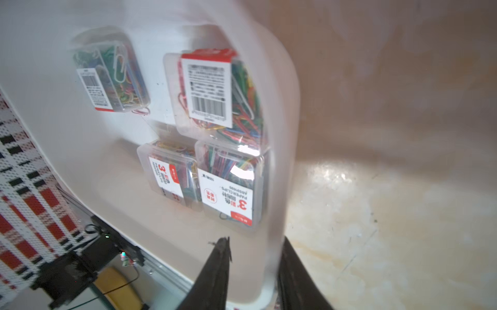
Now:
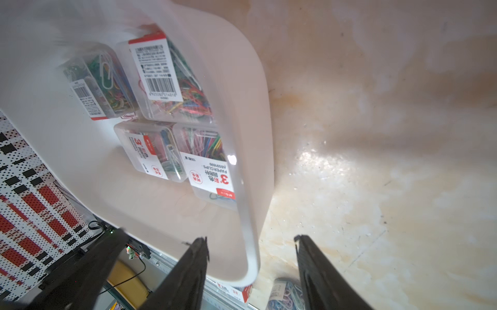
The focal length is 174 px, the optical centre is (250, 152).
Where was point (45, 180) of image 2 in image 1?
[47, 182]
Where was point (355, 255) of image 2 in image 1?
[347, 259]
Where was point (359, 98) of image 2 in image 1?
[341, 86]
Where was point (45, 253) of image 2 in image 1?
[40, 258]
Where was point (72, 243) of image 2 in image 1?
[68, 248]
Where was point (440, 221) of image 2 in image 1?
[433, 218]
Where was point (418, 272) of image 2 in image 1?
[414, 278]
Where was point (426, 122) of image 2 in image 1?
[409, 108]
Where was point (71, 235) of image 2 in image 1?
[68, 240]
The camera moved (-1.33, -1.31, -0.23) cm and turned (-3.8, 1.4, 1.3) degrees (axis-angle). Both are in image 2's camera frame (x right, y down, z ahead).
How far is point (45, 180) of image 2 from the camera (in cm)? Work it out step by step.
Match in image 1: (47, 182)
Lens distortion: small
Without the rotation = (47, 182) rotated by (3.8, -1.4, -1.3) degrees = (39, 176)
Parallax in x = 39 - 45 = -6 px, too small to triangulate
Depth: about 54.3 cm
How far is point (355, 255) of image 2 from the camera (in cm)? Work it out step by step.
Match in image 1: (347, 259)
Lens distortion: small, but non-square pixels can throw off triangulation
Depth: about 14.7 cm
